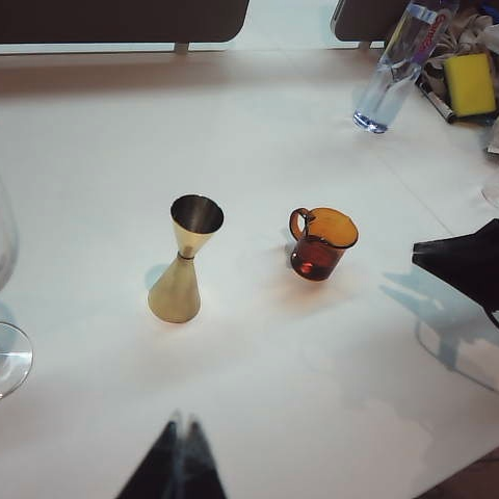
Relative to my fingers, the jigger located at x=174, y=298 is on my left.
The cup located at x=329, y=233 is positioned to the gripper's right.
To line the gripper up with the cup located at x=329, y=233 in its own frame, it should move 11 cm right and 14 cm down.
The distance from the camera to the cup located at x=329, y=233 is 49 cm.
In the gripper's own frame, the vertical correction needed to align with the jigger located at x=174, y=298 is 17 cm down.
